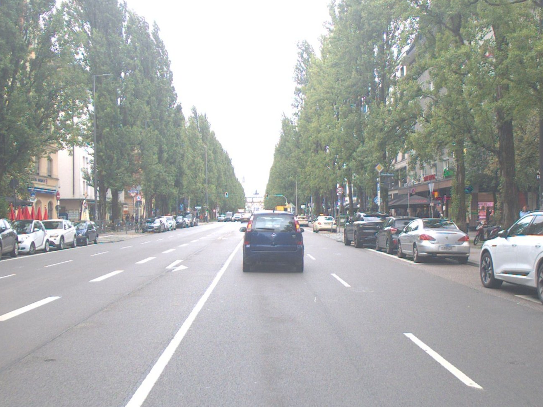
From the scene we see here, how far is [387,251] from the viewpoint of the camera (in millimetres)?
28906

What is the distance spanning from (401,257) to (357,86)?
33178mm

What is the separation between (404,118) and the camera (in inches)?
1443

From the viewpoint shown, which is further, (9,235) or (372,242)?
(372,242)

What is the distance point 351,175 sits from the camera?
63.1m

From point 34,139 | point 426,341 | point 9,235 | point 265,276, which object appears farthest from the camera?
point 34,139

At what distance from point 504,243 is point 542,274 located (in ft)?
6.25

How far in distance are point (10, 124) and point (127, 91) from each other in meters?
30.3

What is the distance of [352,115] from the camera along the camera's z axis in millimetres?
58600

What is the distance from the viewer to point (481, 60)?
70.7 feet

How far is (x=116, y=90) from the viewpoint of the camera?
65807mm

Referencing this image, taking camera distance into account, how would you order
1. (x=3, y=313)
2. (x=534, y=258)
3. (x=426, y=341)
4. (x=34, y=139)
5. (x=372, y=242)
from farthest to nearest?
(x=34, y=139), (x=372, y=242), (x=534, y=258), (x=3, y=313), (x=426, y=341)

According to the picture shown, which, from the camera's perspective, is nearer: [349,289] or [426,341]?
[426,341]

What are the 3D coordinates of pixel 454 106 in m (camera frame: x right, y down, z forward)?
(8.32, -4.19, 30.47)

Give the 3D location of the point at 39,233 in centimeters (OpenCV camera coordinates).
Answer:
(-1089, 134, 3152)

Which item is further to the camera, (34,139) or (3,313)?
(34,139)

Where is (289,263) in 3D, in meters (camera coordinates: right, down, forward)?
(0.48, 1.55, 18.13)

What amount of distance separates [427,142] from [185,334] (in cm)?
2902

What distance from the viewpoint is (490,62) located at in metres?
22.1

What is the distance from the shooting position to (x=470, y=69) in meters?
22.7

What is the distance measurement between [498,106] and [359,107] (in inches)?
1669

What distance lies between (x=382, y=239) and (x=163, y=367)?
22.9 meters

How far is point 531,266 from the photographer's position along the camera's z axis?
12.4 meters
